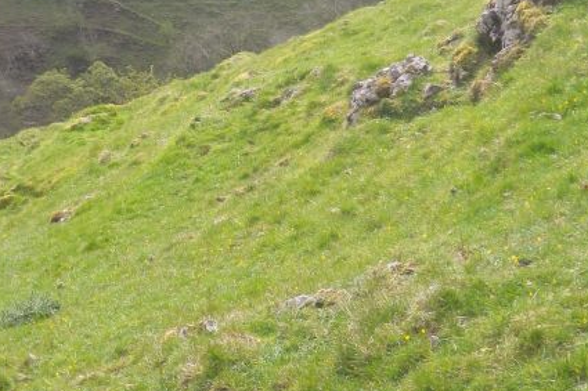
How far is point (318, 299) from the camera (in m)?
9.040
